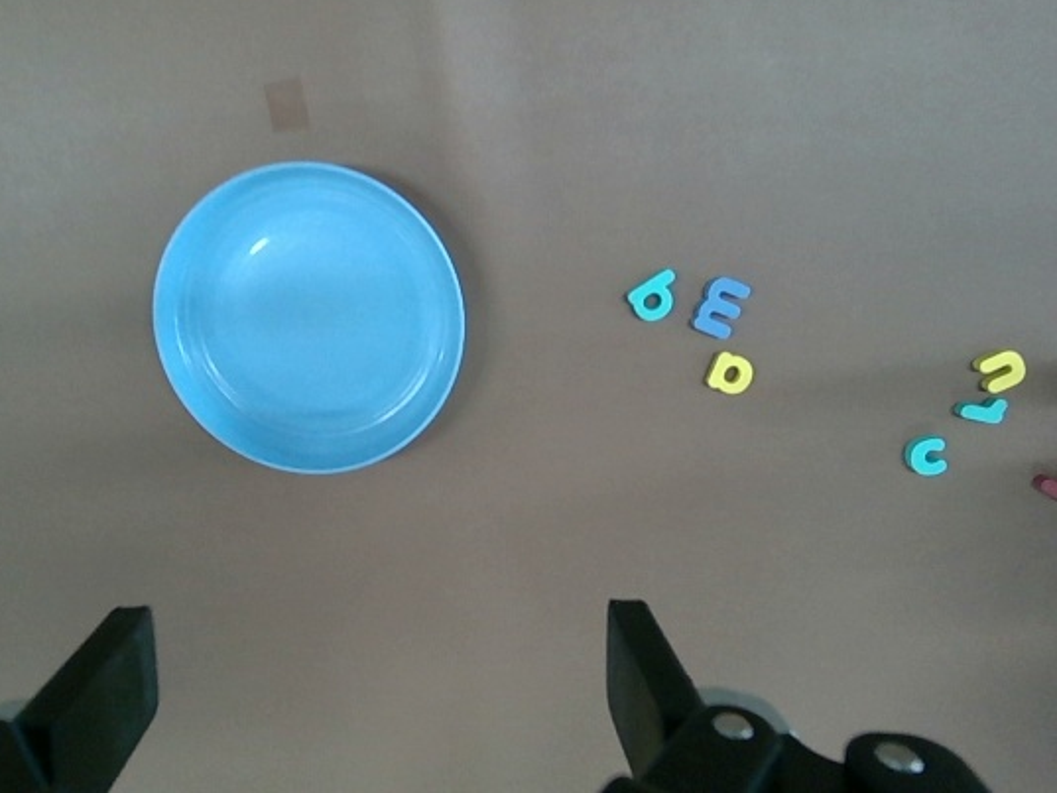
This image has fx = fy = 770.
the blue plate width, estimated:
19.7 cm
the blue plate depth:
49.6 cm
